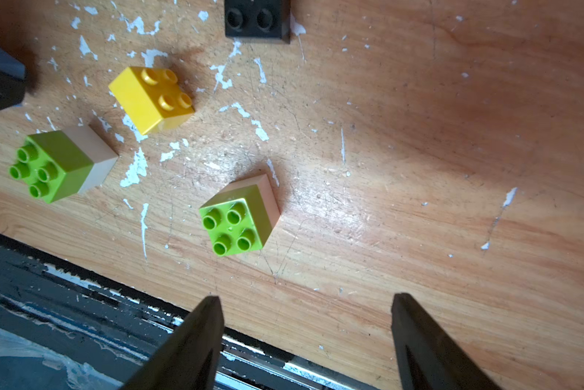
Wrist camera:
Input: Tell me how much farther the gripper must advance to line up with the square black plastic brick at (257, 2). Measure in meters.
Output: 0.088 meters
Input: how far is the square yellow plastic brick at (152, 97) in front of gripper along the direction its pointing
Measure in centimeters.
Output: 8.1 centimeters
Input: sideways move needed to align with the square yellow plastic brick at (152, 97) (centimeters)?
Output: Left: 9.0 centimeters
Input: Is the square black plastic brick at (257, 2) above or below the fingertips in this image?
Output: Above
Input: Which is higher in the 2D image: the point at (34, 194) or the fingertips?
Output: The point at (34, 194)
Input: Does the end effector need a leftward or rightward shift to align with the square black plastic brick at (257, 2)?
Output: Left
